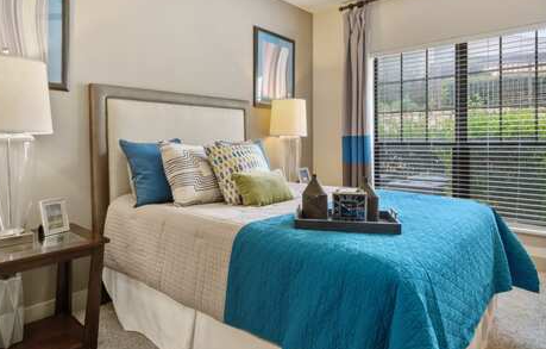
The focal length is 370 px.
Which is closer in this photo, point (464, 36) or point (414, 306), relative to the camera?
point (414, 306)

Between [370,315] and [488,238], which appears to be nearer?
[370,315]

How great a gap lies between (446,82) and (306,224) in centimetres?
277

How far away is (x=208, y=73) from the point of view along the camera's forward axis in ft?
10.3

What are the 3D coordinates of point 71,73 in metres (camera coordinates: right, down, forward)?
(-1.28, -0.65, 2.25)

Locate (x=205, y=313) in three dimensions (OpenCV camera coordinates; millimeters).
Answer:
(-311, 629, 1682)

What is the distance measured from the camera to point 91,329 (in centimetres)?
189

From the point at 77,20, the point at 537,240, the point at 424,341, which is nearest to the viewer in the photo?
the point at 424,341

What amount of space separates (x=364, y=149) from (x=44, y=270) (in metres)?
3.06

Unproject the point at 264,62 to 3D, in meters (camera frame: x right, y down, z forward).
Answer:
(-0.09, -1.15, 3.70)

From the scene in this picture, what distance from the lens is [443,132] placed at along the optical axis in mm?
3642

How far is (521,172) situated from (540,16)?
50.8 inches

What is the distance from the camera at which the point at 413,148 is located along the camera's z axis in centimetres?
384

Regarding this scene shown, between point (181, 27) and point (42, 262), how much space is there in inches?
80.8

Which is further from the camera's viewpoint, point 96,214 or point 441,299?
point 96,214

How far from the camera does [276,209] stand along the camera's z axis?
80.6 inches

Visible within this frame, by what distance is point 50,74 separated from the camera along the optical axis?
2142 millimetres

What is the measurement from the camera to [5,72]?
1.58m

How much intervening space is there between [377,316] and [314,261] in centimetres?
27

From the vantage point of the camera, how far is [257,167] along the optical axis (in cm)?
248

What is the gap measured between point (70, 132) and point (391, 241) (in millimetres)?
1997

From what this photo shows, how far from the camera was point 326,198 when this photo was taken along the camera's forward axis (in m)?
1.65

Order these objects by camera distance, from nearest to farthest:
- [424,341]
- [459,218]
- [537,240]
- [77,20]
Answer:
[424,341]
[459,218]
[77,20]
[537,240]
